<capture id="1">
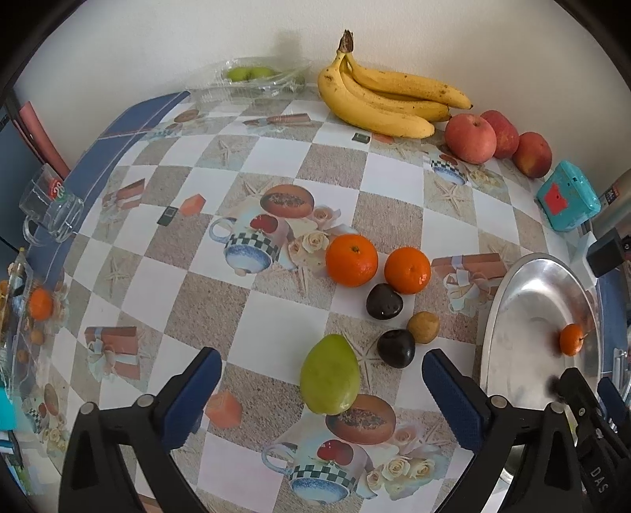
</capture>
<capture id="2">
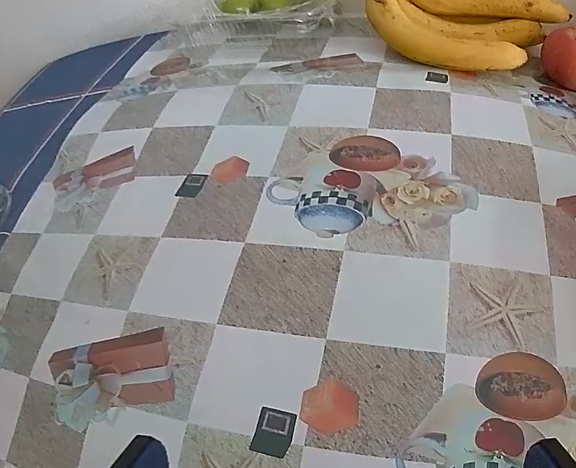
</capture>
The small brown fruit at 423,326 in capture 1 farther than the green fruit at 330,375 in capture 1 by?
23 millimetres

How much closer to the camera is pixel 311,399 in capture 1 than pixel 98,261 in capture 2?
165 millimetres

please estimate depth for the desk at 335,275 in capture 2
257 millimetres

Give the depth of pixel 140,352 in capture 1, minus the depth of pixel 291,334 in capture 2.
-69 millimetres

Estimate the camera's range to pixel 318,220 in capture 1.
215 millimetres

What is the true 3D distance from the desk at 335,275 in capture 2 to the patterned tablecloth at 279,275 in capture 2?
34 millimetres

